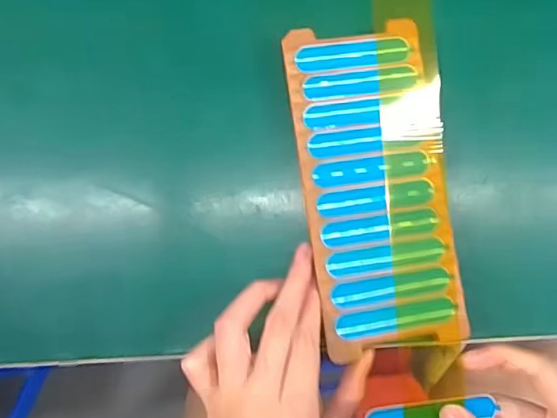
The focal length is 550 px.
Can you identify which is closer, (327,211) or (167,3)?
(327,211)

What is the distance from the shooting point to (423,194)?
0.934ft

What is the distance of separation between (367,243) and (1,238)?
0.187m

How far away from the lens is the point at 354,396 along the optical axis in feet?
0.883

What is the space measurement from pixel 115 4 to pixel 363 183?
0.563 feet

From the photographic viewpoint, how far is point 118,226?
308 mm

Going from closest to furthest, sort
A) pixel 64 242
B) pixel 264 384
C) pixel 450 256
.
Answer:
pixel 264 384 < pixel 450 256 < pixel 64 242

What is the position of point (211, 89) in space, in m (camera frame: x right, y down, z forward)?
(-0.034, -0.067, 0.322)

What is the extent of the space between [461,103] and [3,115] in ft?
0.811

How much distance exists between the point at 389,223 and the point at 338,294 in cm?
4.5

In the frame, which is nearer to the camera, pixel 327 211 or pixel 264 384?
pixel 264 384

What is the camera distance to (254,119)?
31.5cm

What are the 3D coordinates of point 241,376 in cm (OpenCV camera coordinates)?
(-1.4, 7.7, 25.9)

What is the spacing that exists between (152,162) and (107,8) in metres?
0.092

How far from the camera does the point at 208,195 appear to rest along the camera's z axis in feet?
1.013

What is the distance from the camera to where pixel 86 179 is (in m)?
0.318

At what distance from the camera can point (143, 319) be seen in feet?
0.975

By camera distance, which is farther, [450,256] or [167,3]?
[167,3]

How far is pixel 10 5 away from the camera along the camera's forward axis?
12.99 inches

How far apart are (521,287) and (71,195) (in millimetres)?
249

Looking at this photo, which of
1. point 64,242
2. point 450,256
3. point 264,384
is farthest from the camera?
point 64,242

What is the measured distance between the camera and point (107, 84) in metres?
0.323

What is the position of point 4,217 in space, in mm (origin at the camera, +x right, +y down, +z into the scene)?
(-135, 5, 316)
